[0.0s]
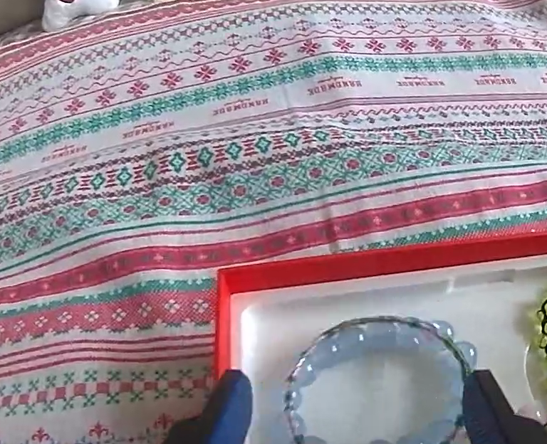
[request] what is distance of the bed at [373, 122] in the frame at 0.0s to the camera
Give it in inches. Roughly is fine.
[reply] Maybe 12 in.
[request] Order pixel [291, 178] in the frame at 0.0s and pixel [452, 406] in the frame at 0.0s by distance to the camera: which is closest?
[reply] Pretty sure it's pixel [452, 406] in the frame at 0.0s.
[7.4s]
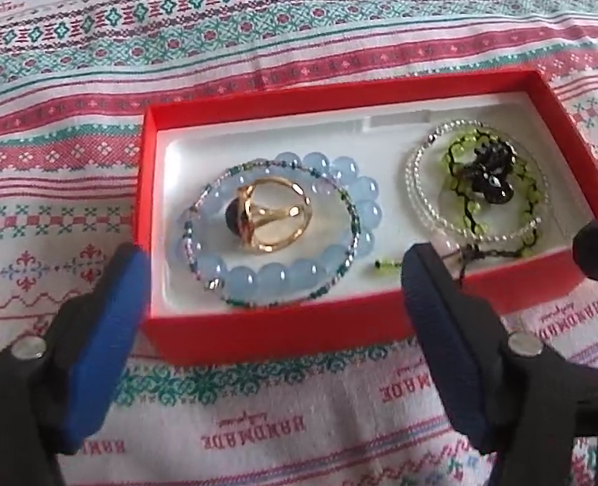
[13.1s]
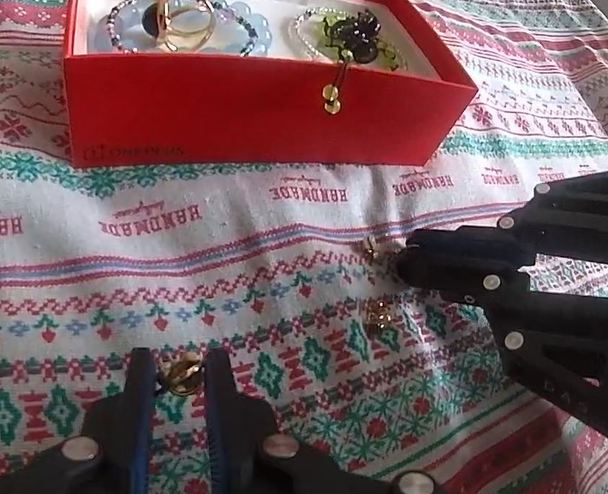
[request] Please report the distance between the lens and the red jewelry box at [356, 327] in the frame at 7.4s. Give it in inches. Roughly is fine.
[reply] Somewhere near 6 in.
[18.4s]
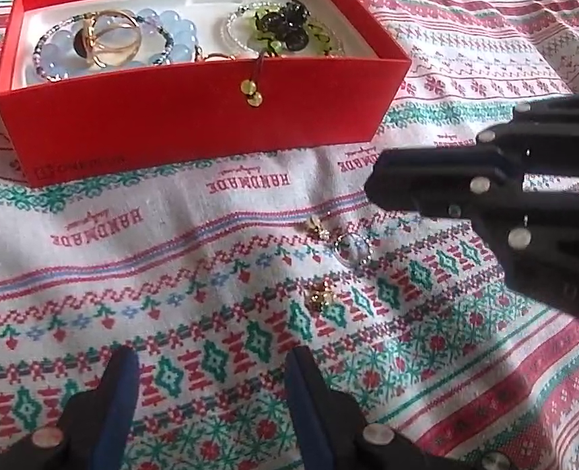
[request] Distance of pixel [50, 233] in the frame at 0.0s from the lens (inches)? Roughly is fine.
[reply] 9 in or so.
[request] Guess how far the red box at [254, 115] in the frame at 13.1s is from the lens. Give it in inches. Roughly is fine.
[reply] 7 in.
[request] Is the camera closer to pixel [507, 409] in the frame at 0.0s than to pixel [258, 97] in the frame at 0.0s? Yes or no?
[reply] Yes.
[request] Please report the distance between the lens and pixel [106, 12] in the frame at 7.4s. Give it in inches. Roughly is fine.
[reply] Roughly 10 in.
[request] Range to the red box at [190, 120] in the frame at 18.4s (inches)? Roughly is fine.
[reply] 6 in.
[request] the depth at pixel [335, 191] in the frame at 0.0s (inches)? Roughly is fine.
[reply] Pixel [335, 191] in the frame at 0.0s sits about 10 in away.
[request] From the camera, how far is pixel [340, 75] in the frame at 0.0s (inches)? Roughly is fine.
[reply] Approximately 13 in.
